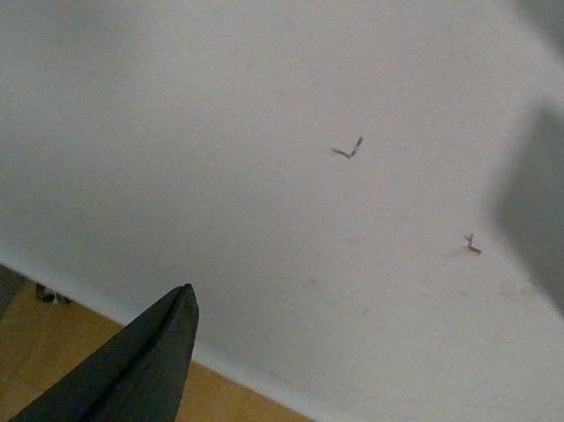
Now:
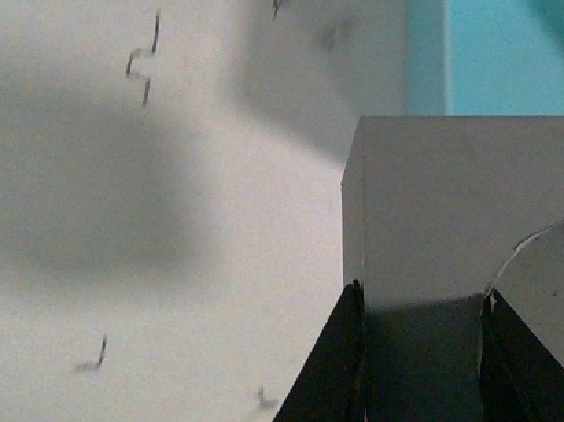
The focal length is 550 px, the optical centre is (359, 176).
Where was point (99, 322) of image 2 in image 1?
[361, 125]
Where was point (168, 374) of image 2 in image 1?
[402, 187]
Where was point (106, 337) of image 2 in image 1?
[362, 138]
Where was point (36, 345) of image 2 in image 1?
[309, 119]
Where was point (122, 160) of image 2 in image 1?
[412, 9]
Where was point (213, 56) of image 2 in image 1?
out of view
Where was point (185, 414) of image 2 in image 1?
[407, 224]
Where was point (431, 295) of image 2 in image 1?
moved
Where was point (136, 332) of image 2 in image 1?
[387, 144]
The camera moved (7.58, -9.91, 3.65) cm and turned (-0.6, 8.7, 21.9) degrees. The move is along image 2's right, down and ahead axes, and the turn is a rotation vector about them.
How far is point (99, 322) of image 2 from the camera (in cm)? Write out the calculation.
In image 1: (361, 125)
Lens distortion: small
With the camera's turn undone = (361, 125) rotated by (0.6, -8.7, -21.9) degrees = (258, 138)
Parallax in y = 138 - 322 = -184 px
Pixels from centre = 138 - 176 = -38 px
Depth = (focal length · move down - pixels from centre · move ahead) / parallax = (550 · (-9.91) - (-38) · 3.65) / (-184) = (-5450.5 - (-138.7)) / (-184) = -5311.8 / (-184) = 28.9 cm
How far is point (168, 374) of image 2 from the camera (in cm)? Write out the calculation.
In image 1: (402, 187)
Lens distortion: small
With the camera's turn undone = (402, 187) rotated by (0.6, -8.7, -21.9) degrees = (320, 180)
Parallax in y = 180 - 374 = -194 px
Pixels from centre = 180 - 176 = 4 px
Depth = (focal length · move down - pixels from centre · move ahead) / parallax = (550 · (-9.91) - 4 · 3.65) / (-194) = (-5450.5 - 14.6) / (-194) = -5465.1 / (-194) = 28.2 cm
